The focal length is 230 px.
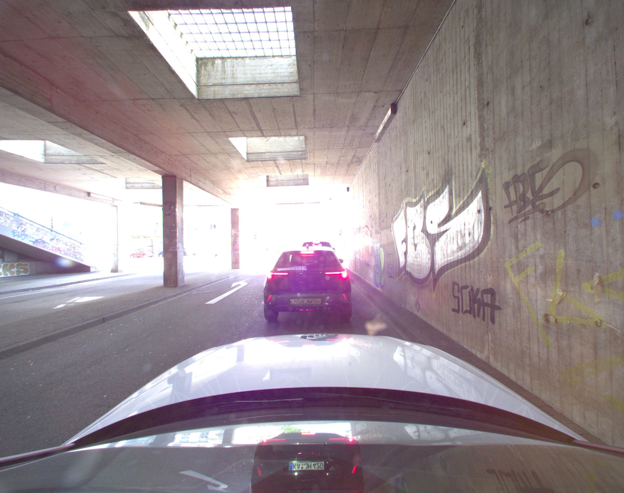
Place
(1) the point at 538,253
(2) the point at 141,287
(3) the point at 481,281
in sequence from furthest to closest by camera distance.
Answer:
1. (2) the point at 141,287
2. (3) the point at 481,281
3. (1) the point at 538,253

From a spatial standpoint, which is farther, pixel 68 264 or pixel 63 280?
pixel 68 264

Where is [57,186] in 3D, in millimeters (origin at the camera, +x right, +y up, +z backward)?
(-13306, 2961, -12000)

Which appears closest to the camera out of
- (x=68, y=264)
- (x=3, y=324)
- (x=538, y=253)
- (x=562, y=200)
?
(x=562, y=200)

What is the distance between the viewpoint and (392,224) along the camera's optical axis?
6.15 metres

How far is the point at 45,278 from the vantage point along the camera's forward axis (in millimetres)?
12609

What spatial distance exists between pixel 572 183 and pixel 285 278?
3.88 meters

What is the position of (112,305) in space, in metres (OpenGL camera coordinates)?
(-5.09, -1.49, -5.82)

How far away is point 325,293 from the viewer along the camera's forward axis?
14.5 feet

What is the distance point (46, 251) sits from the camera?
1310 centimetres

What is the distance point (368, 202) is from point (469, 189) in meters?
5.94

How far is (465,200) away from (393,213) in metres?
2.92

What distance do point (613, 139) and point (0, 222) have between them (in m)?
18.2

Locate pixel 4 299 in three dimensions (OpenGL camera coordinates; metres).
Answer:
(-10.41, -1.78, -7.79)

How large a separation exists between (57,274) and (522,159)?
2147 cm

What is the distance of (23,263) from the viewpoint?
1348 centimetres

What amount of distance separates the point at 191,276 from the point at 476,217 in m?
12.9

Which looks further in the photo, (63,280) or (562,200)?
(63,280)

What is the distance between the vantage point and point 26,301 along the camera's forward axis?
287 inches

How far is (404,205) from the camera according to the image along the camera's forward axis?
17.5 ft

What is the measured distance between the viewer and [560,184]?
1.96 meters

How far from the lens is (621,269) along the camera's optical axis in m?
1.57

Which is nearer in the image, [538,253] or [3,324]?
[538,253]
